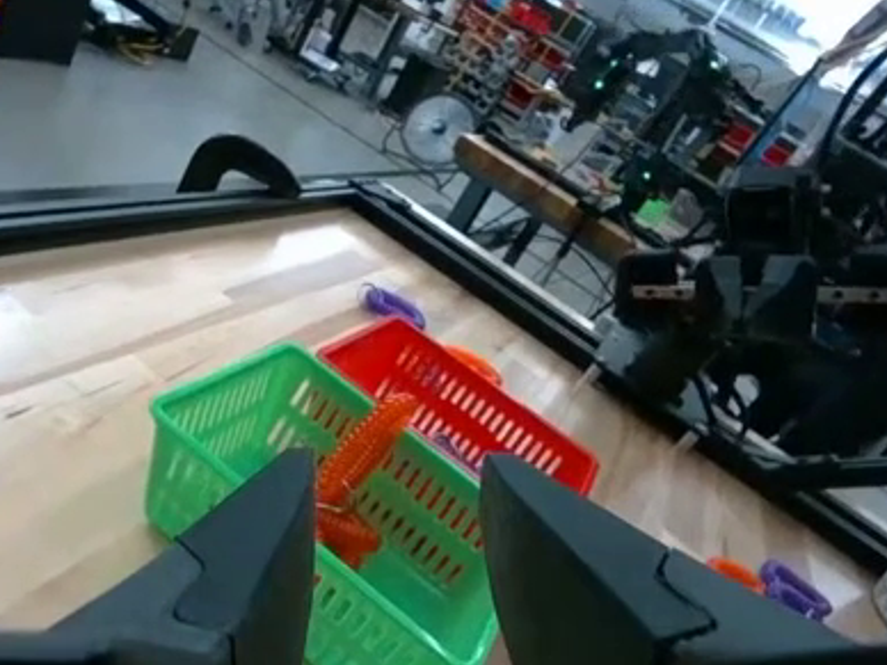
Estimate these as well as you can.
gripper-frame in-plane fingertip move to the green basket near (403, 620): 0.01m to the right, 0.11m down.
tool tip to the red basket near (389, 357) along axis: 0.34m.
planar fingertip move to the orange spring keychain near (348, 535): 0.01m to the left, 0.13m down.
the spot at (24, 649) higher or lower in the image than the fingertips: Lower.
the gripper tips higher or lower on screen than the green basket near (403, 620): Higher.
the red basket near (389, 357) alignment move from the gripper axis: 0.02m to the right, 0.10m down.
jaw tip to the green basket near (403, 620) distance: 0.16m.
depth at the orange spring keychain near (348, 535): 0.33m.
